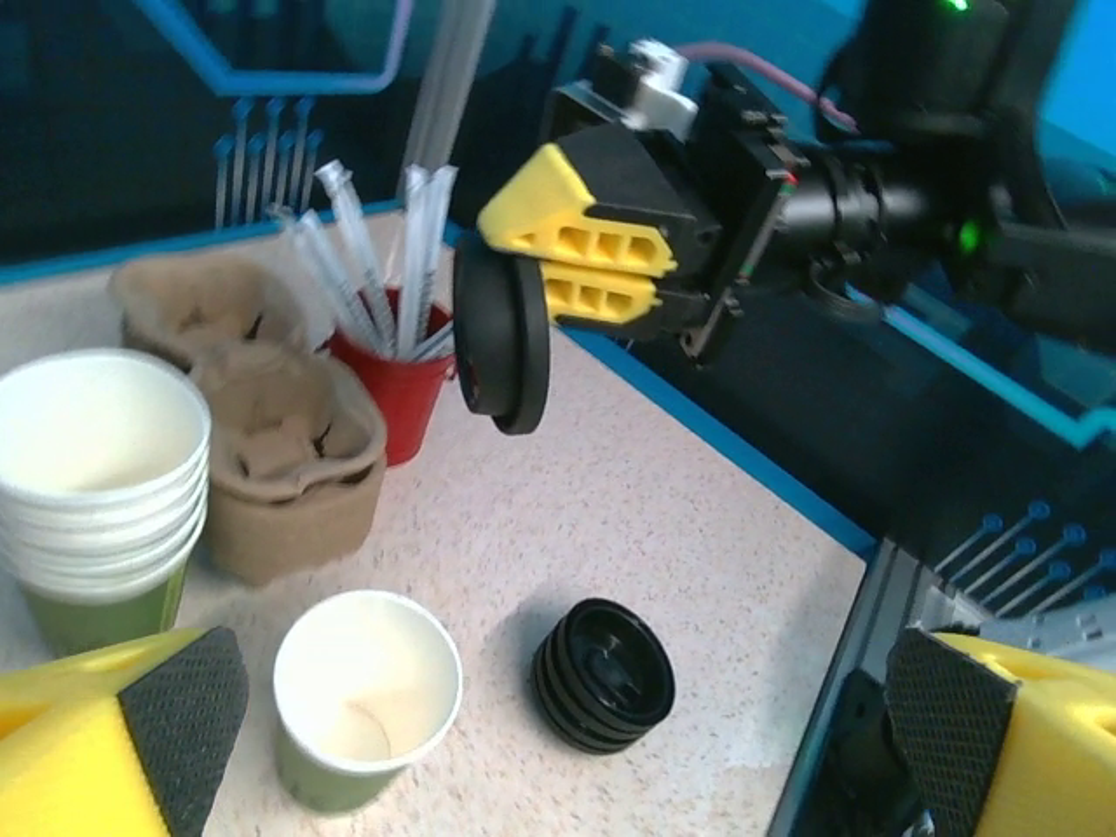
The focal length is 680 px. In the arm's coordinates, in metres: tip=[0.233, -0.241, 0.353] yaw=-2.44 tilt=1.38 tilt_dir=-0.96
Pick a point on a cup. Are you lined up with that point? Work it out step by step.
Cup: at (370, 679)
Where the gripper would land, going straight down: below the image
Error right in the image: about 0.005 m
Error up in the image: about 0.150 m
Image right, in the arm's axes = (cos(yaw), sin(yaw)) = (cos(-2.44), sin(-2.44)) = (-0.764, -0.645)
Image up, in the arm's axes = (-sin(yaw), cos(yaw)) = (0.645, -0.764)
Move = error right * image right + error up * image up = 0.005 * (-0.764, -0.645) + 0.150 * (0.645, -0.764) = (0.093, -0.118) m
Target = tip + move = (0.233, -0.241) + (0.093, -0.118) = (0.326, -0.359) m
Distance to move = sqrt(0.093^2 + (-0.118)^2) = 0.150 m
Lined up (within 0.02 m)? 0.150 >= 0.02, so no
